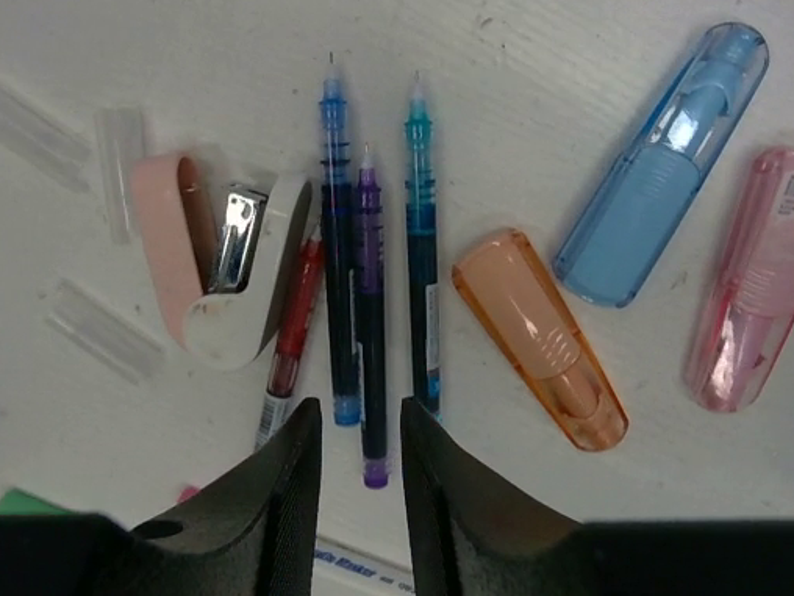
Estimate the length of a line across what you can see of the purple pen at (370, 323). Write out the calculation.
Physical size ≈ 11.9 cm
Edge pixels: (367, 155), (374, 488)
Size in pixels = sqrt((374 - 367)^2 + (488 - 155)^2) = 333 px
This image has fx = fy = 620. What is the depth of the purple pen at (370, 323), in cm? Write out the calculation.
Depth = focal length * physical size / size in pixels = 620 * 11.9 / 333 = 22.2 cm
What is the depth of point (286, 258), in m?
0.188
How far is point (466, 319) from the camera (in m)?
0.209
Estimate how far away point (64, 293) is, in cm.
22.0
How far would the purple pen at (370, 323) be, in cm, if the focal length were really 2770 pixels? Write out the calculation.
Depth = focal length * physical size / size in pixels = 2770 * 11.9 / 333 = 99.0 cm
